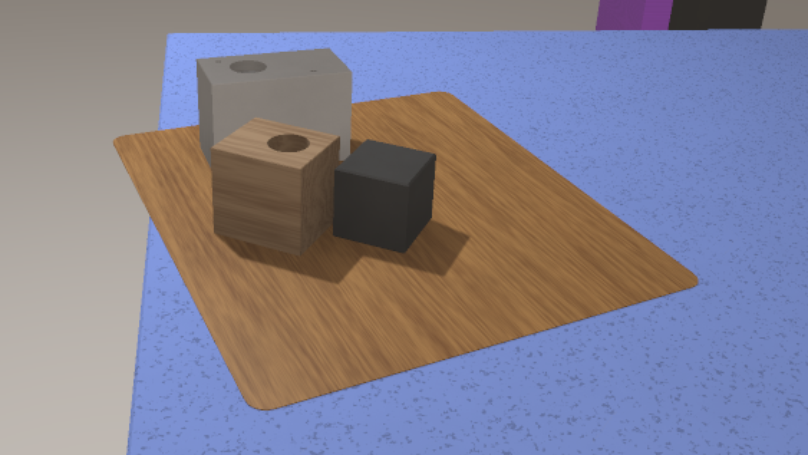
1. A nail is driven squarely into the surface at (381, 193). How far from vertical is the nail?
90°
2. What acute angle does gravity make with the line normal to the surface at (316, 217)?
90°
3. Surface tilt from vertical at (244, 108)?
0°
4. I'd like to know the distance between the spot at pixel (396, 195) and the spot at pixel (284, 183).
7.2 centimetres
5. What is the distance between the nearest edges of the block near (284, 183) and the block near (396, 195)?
0.8 centimetres
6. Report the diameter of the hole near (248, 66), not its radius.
2.8 centimetres
